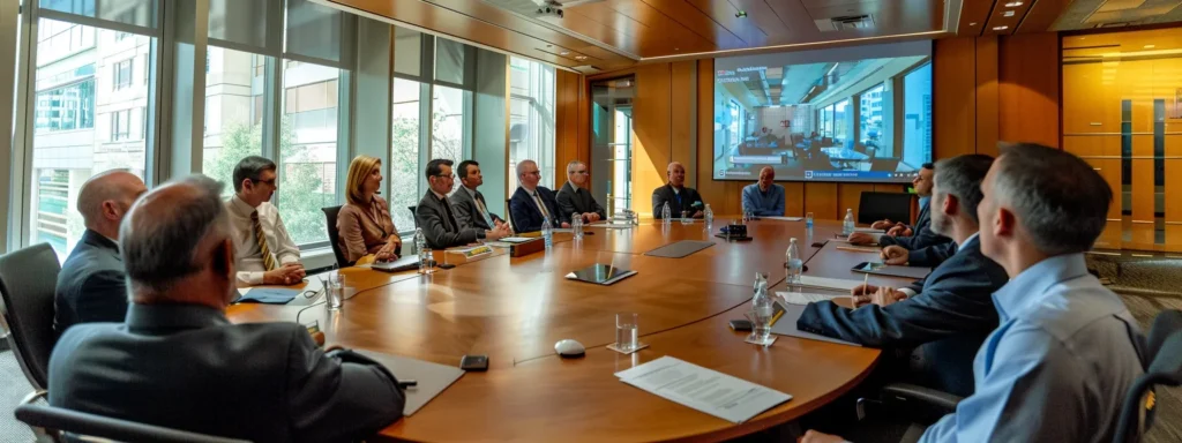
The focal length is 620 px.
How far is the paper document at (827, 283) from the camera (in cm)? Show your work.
Opposite edges: (799, 278), (862, 283)
Real span ≈ 28.6 cm
Apparent span = √((862 − 799)² + (283 − 278)²) = 63 px
Distance from the camera = focal length × real span / apparent span = 620 × 28.6 / 63 = 281.5 cm
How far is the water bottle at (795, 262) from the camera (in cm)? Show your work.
Opposite edges: (793, 237), (793, 287)
Real span ≈ 22.3 cm
Apparent span = 287 − 237 = 50 px
Distance from the camera = focal length × real span / apparent span = 620 × 22.3 / 50 = 276.5 cm
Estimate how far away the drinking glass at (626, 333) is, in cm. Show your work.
Opposite edges: (624, 313), (629, 353)
Real span ≈ 11.7 cm
Apparent span = √((629 − 624)² + (353 − 313)²) = 40 px
Distance from the camera = focal length × real span / apparent span = 620 × 11.7 / 40 = 181.3 cm
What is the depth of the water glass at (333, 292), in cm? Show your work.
Opposite edges: (335, 272), (335, 308)
Real span ≈ 13.6 cm
Apparent span = 308 − 272 = 36 px
Distance from the camera = focal length × real span / apparent span = 620 × 13.6 / 36 = 234.2 cm
